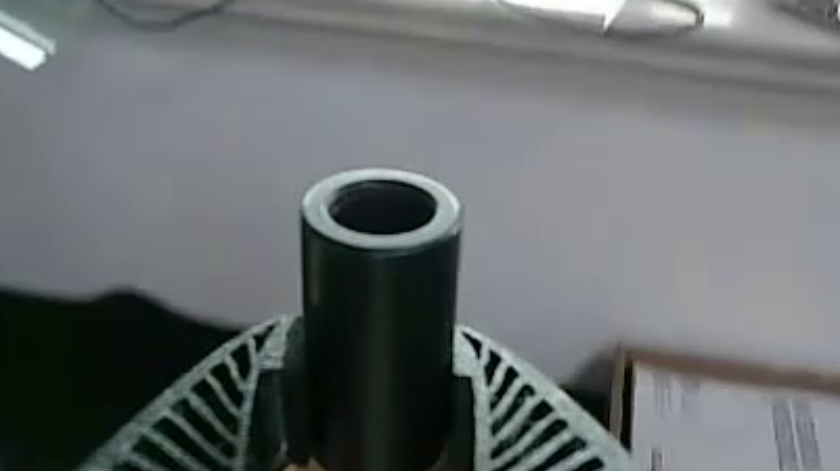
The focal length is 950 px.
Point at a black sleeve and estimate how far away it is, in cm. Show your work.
Location: (380, 312)
Edges: (304, 326), (455, 326)
Size in the image = 455 - 304 = 151 px
Actual size ≈ 2.0 cm
Distance from the camera = focal length × actual size / size in the image = 950 × 2.0 / 151 = 12.6 cm
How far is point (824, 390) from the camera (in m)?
0.60
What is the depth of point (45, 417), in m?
0.60
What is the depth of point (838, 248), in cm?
55.9
